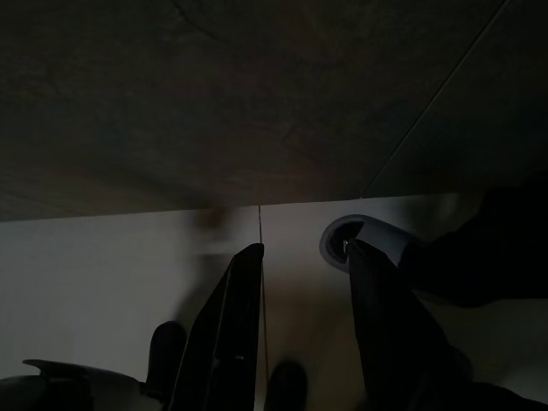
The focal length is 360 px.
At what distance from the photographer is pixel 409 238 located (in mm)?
628

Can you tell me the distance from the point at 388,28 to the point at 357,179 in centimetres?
34.0

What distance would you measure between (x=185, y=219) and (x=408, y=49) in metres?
0.559

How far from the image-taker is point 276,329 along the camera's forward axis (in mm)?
656

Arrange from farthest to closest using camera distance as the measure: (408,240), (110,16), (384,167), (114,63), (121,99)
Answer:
(408,240), (384,167), (121,99), (114,63), (110,16)

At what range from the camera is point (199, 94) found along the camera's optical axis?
287 mm

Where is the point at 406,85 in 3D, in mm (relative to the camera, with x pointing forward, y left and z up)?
(288, -109, 99)

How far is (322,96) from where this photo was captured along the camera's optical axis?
30.0cm

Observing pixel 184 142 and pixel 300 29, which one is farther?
pixel 184 142

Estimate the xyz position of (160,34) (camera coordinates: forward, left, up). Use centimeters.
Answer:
(21.9, 7.1, 10.7)

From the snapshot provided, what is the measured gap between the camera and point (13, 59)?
9.24 inches

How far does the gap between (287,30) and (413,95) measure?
0.461 ft

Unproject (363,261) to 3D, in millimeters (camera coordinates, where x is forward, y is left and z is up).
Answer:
(94, -24, -14)

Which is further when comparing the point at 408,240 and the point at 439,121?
the point at 408,240

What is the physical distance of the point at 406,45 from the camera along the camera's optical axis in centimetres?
23.9

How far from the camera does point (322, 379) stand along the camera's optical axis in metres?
0.634

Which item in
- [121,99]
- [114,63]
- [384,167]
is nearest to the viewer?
[114,63]

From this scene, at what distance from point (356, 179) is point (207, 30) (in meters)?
0.380

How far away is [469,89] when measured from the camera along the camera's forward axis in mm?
299

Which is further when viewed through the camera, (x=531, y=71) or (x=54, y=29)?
(x=531, y=71)

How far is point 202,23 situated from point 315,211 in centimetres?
50.7

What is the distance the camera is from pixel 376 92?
297mm

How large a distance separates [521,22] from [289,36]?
0.149m
